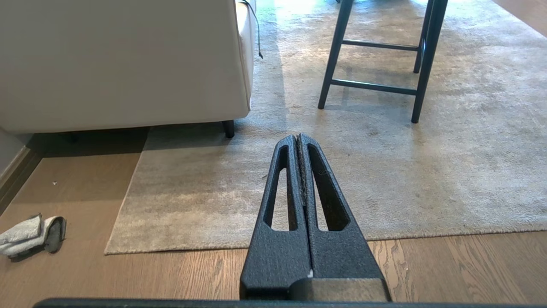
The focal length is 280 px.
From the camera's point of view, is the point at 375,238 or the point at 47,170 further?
the point at 47,170

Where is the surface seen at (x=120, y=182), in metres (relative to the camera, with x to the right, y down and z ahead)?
(-0.537, 0.093, 0.960)

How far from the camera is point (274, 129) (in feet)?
3.545

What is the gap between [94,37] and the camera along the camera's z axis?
69.8cm

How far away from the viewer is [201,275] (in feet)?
2.422

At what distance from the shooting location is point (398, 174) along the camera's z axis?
910mm

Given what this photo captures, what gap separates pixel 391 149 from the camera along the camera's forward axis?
0.985 meters

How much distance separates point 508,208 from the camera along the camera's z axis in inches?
32.23

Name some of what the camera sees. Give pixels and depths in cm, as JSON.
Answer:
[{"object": "cloth", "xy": [30, 235], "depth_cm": 77.5}]

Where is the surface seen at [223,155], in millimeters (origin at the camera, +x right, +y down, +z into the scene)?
(-186, -4, 1008)

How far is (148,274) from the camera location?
2.455ft

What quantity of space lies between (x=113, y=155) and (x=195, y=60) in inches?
21.92

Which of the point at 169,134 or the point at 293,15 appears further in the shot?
the point at 293,15

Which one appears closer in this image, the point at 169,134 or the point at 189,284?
the point at 189,284

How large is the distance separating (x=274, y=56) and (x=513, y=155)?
1094 millimetres

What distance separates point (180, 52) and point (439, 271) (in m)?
0.890

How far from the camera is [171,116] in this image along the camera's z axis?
0.904 metres

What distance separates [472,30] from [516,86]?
0.529 m
